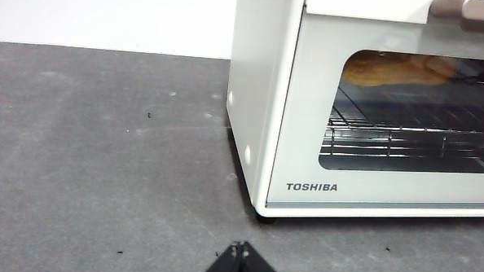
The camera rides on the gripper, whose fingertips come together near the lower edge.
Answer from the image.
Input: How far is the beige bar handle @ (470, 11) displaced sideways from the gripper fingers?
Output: Just about 0.121m to the right.
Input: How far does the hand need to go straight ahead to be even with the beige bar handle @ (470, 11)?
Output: Close to 0.110m.
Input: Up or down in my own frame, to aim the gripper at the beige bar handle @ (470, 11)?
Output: You'd move up.
